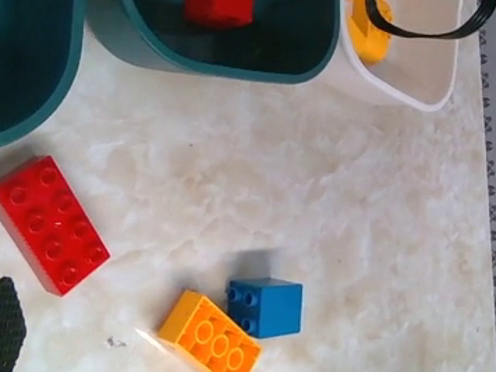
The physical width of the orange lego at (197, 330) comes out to 0.032 m.
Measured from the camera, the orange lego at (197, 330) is 0.320 m away.
